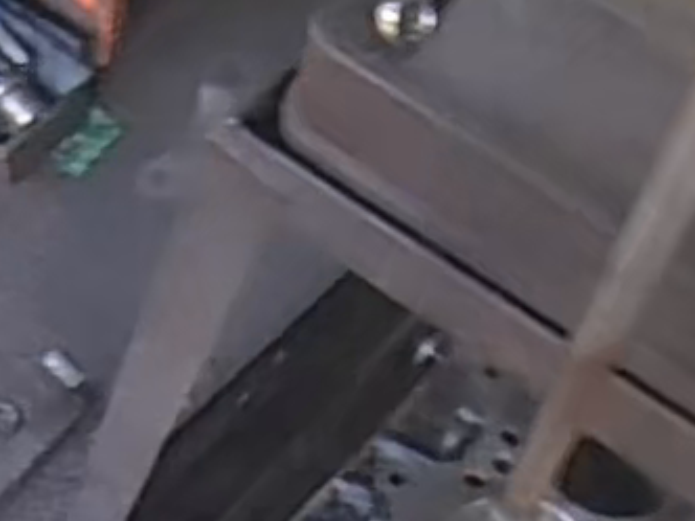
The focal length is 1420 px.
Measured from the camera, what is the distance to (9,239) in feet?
5.242

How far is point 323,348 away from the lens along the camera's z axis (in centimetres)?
150.2

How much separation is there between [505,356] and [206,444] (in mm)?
853

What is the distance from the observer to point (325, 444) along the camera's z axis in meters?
1.307

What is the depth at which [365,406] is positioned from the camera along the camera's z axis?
131.7 centimetres

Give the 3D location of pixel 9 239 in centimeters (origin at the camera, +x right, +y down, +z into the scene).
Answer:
(-38.6, -2.5, 159.8)

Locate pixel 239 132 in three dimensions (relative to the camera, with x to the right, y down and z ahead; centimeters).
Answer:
(-5.3, -6.3, 70.4)

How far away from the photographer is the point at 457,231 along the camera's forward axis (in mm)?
676

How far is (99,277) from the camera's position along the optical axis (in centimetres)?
157.5

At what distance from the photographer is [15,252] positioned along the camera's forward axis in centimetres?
159.0

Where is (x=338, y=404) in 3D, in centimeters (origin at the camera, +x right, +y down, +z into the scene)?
(-1.0, 13.4, 133.1)

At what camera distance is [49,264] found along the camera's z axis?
158.0cm

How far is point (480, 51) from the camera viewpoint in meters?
0.641
